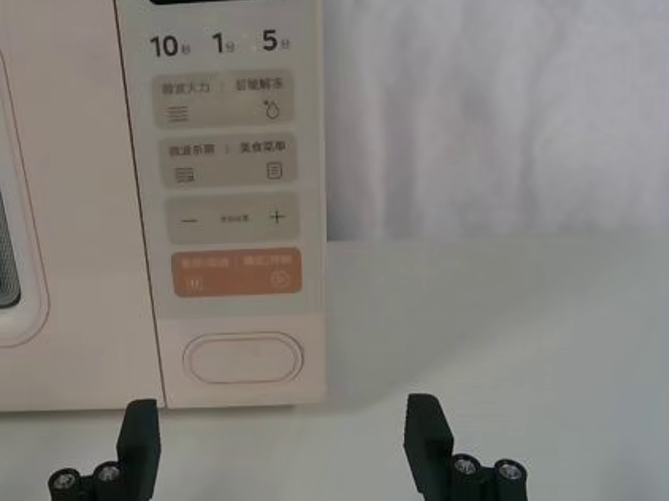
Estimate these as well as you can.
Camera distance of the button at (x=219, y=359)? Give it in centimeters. From the lens, the button at (x=219, y=359) is about 30.1 centimeters away.
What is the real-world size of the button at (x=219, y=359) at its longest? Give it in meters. Along its longest axis, the button at (x=219, y=359) measures 0.057 meters.
